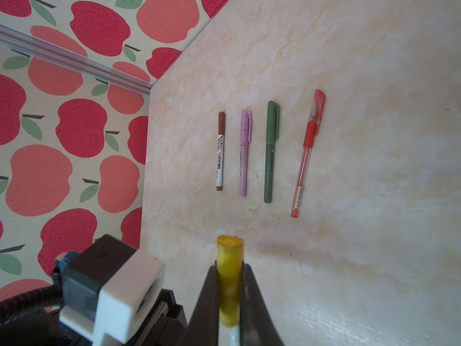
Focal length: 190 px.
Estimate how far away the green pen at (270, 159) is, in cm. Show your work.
Real size ≈ 13.6 cm
Opposite edges: (267, 202), (274, 102)
Size in the image = sqrt((274 - 267)^2 + (202 - 102)^2) = 100 px
Depth = focal length * real size / size in the image = 190 * 13.6 / 100 = 25.8 cm
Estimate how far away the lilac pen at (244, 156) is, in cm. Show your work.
Real size ≈ 13.5 cm
Opposite edges: (243, 197), (246, 110)
Size in the image = sqrt((246 - 243)^2 + (197 - 110)^2) = 87 px
Depth = focal length * real size / size in the image = 190 * 13.5 / 87 = 29.5 cm
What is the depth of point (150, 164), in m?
0.655
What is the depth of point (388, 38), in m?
0.195
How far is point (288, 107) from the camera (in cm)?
27.5
